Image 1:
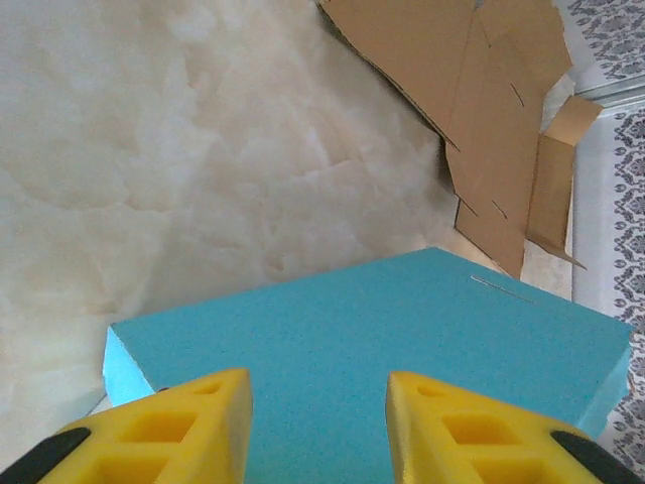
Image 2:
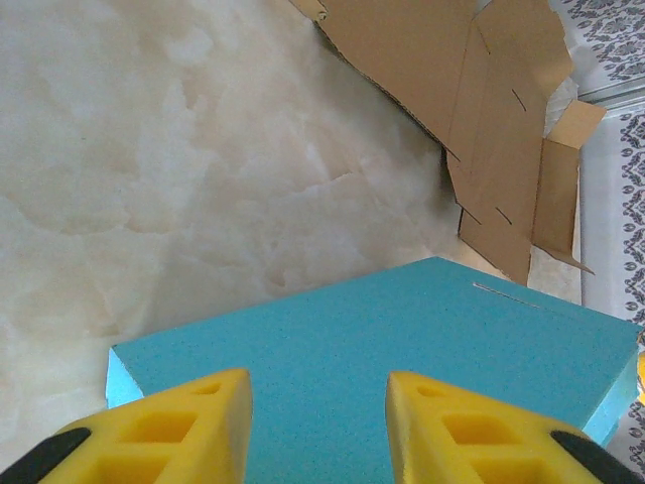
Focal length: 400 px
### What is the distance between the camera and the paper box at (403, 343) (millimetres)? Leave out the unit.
167

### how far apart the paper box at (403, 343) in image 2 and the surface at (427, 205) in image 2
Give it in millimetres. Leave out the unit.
174

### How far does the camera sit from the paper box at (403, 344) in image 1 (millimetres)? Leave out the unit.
164

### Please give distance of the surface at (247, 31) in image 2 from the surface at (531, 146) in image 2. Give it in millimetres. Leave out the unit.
383

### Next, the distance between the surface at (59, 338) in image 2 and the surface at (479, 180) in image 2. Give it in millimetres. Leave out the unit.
348

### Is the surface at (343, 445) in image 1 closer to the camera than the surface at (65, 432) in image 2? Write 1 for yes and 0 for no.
0

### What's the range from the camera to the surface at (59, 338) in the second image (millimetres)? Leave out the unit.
149

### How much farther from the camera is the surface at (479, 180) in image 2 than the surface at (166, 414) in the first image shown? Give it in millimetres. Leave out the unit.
300

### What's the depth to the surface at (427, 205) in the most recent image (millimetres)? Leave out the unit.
316

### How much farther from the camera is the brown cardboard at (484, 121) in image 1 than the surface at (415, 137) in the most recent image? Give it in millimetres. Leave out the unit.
75

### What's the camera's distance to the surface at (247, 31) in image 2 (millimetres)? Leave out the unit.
211

